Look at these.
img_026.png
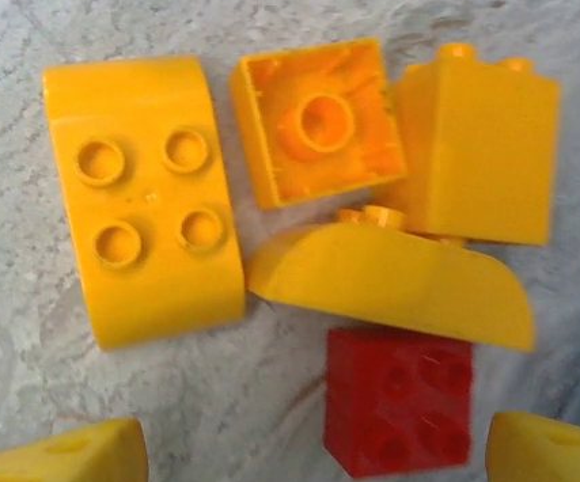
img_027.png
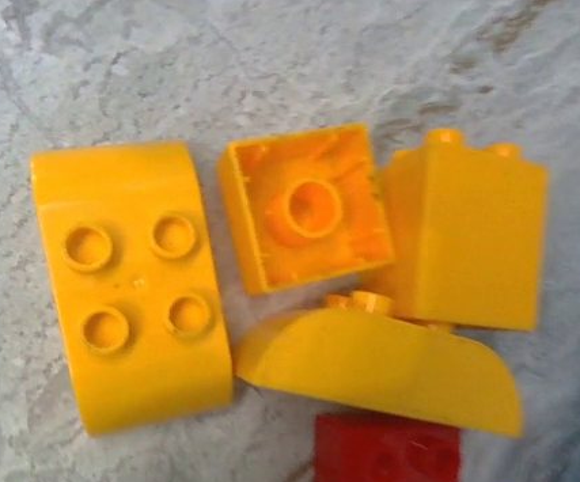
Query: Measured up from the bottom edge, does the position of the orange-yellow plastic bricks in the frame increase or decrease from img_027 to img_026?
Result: increase
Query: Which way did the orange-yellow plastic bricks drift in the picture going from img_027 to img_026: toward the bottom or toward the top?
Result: toward the top
